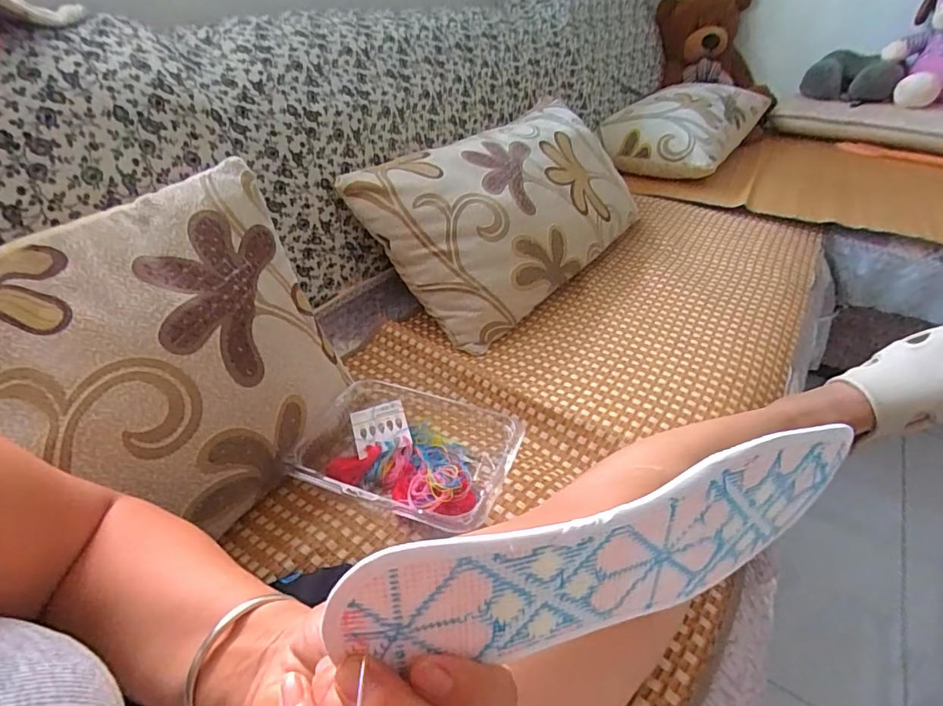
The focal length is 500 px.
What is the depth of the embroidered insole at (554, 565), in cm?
20.0
